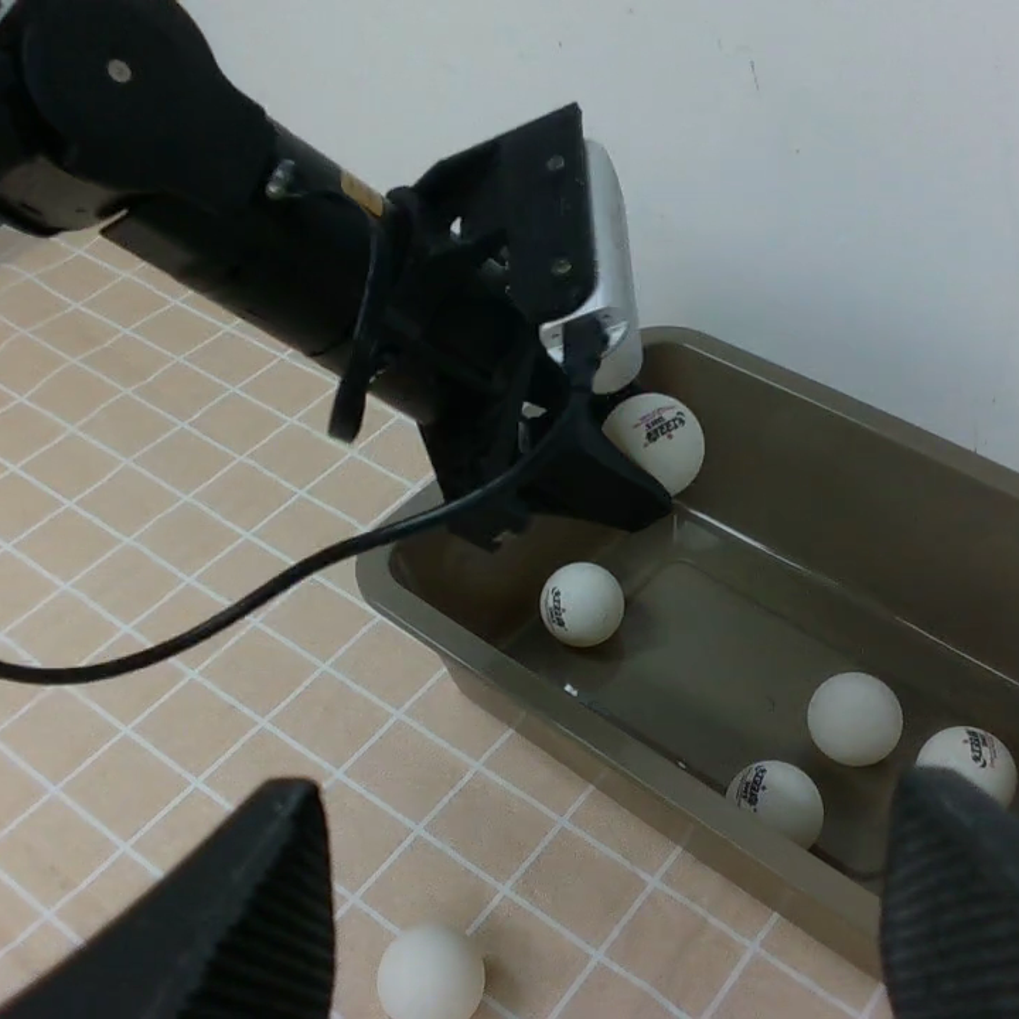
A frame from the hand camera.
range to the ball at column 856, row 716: 54 centimeters
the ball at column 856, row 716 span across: 4 centimeters
